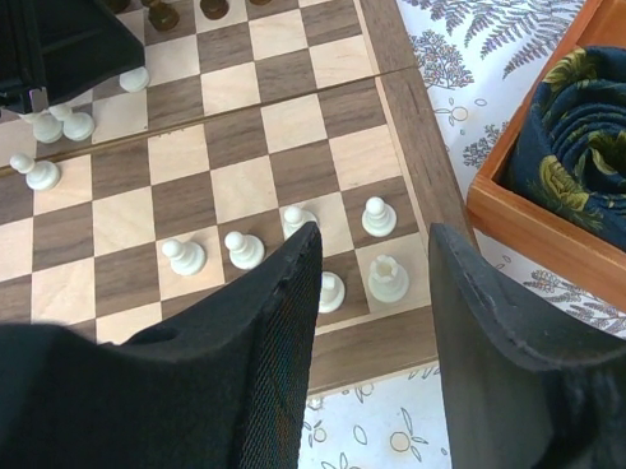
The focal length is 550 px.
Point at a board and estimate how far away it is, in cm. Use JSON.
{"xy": [307, 42], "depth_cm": 30.6}
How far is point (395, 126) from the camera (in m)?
0.28
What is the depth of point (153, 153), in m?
0.28
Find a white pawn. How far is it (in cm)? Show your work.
Location: (41, 172)
Edge pixels: (20, 153), (52, 185)
Span in the image = √((52 - 20)² + (185 - 153)²) = 45 px
Actual span ≈ 2.1 cm
Depth = focal length · actual span / span in the image = 550 · 2.1 / 45 = 25.7 cm
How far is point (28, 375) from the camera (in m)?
0.03
